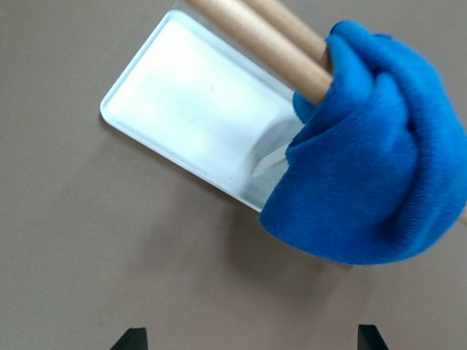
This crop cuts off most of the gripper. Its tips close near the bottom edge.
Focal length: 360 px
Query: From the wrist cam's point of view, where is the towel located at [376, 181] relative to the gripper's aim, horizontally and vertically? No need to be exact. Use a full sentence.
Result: Pointing the fingers straight at the towel calls for a shift of 6 cm to the right and 7 cm up.
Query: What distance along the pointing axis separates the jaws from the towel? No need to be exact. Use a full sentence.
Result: Projected onto the approach axis, the distance from the fingertips to the towel comes to 2 cm.
